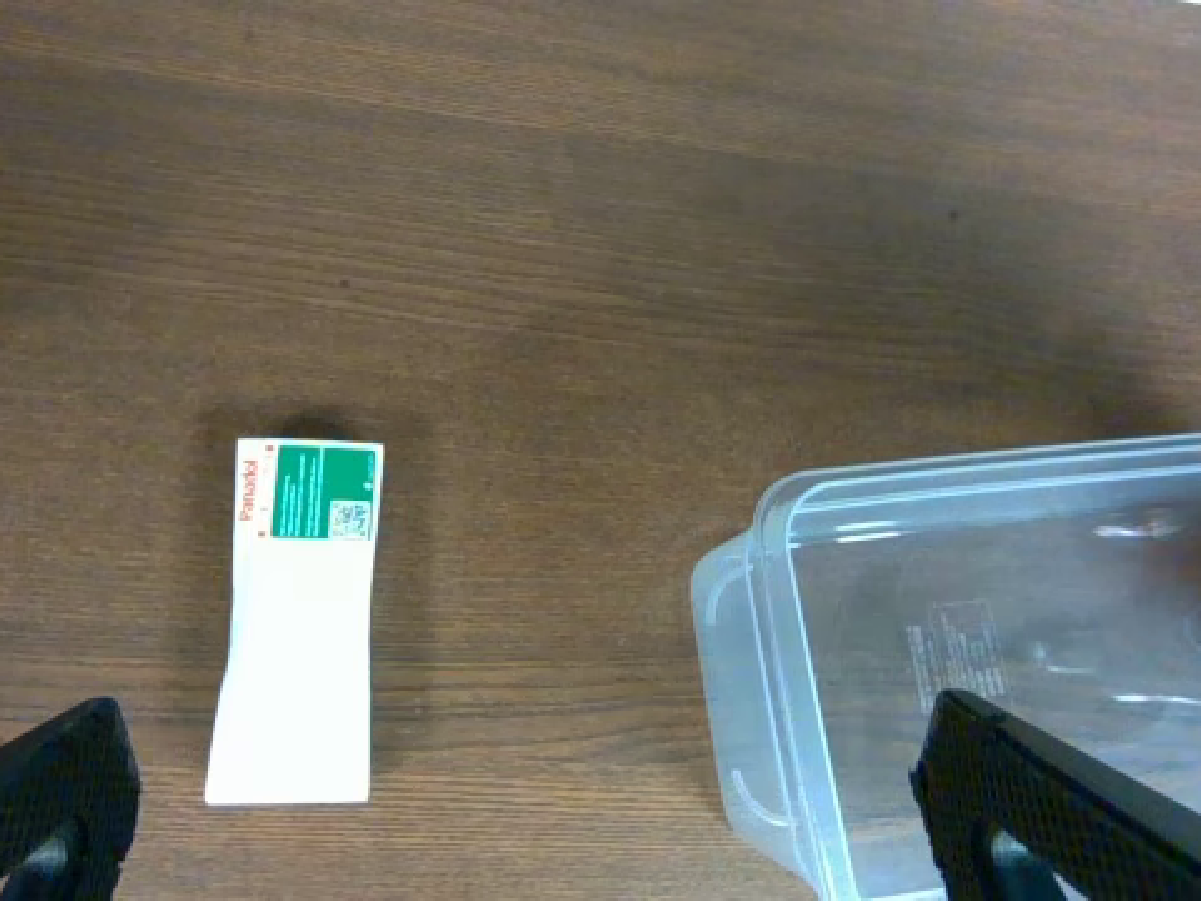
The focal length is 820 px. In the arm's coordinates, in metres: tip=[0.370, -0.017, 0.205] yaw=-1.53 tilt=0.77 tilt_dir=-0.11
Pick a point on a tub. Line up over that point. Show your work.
Tub: pixel (964, 664)
Going straight down, the gripper lands at: (445, 716)
Gap right in the image ≈ 0.212 m
Gap up in the image ≈ 0.022 m
Image right, in the arm's axes = (cos(yaw), sin(yaw)) = (cos(-1.53), sin(-1.53)) = (0.041, -0.999)
Image up, in the arm's axes = (-sin(yaw), cos(yaw)) = (0.999, 0.041)
Move = gap right × image right + gap up × image up = 0.212 × (0.041, -0.999) + 0.022 × (0.999, 0.041) = (0.031, -0.211) m
Target = tip + move = (0.370, -0.017) + (0.031, -0.211) = (0.401, -0.228) m
Distance to move = √(0.031² + (-0.211)²) = 0.213 m
Lined up to begin with (within 0.02 m)? 0.213 ≥ 0.02, so no
